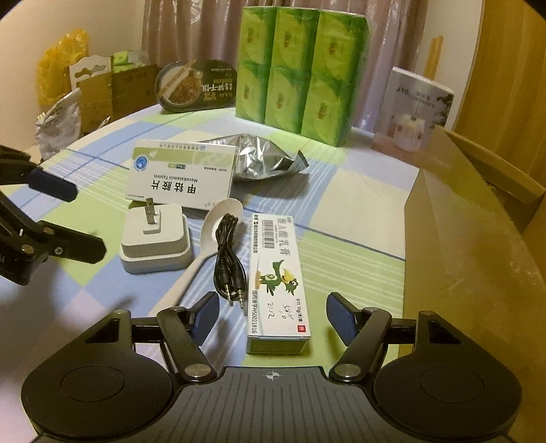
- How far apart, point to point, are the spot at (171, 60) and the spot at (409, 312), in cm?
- Somewhere around 194.0 centimeters.
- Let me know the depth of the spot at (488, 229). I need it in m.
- The depth is 0.093 meters.
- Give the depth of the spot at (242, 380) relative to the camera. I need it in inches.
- Around 2.1 inches.
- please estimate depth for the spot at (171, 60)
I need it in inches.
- 54.2 inches from the camera.
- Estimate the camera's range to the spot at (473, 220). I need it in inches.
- The camera is 4.4 inches from the spot at (473, 220).
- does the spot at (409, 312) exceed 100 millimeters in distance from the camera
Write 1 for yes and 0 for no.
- 1
